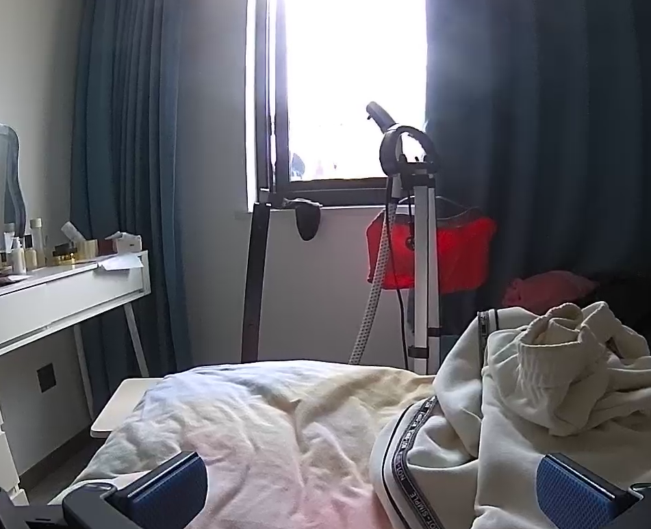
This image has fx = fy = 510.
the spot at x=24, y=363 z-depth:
170.8 cm
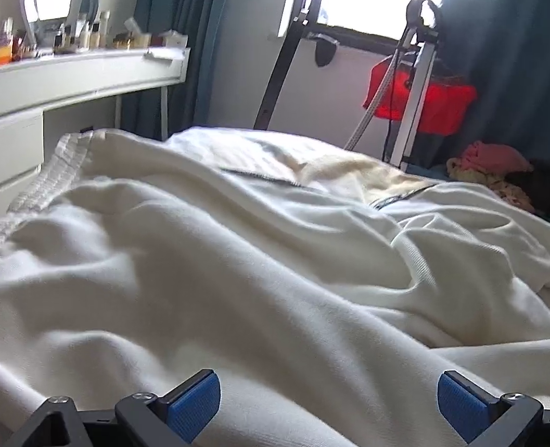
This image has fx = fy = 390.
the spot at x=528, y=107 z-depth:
126.2 cm
